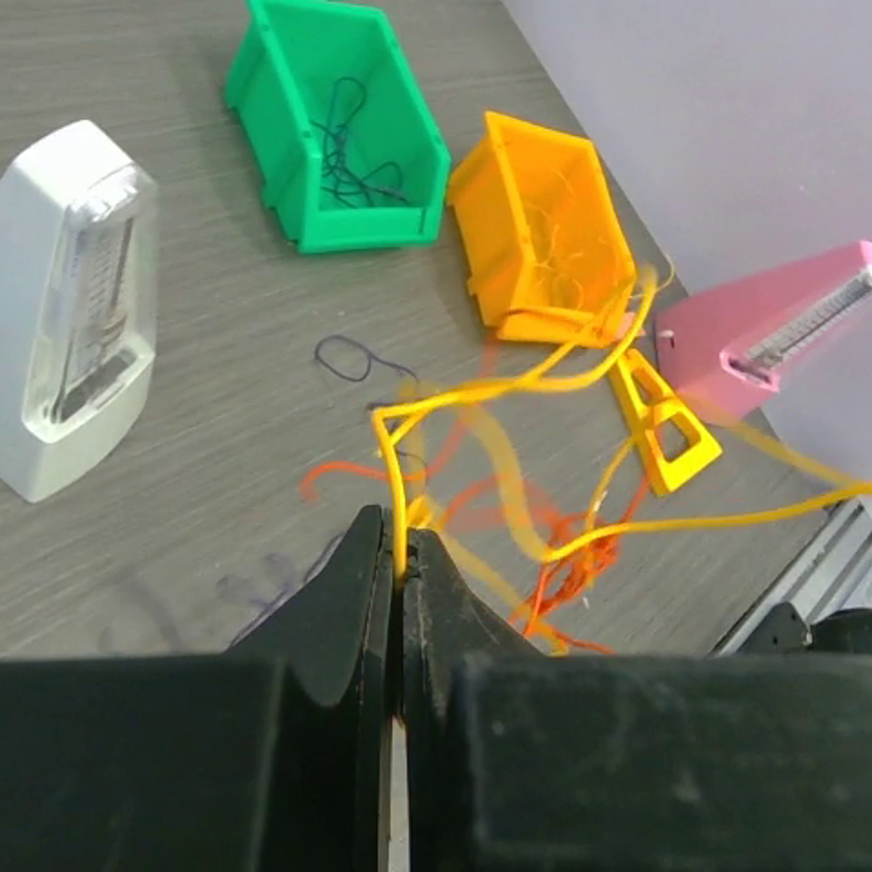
Assuming x increases rightward, does the white metronome have a smaller x-coordinate than the image's centre pixel? -> yes
Dragging the white metronome to the right in the image: away from the centre or toward the centre? -> toward the centre
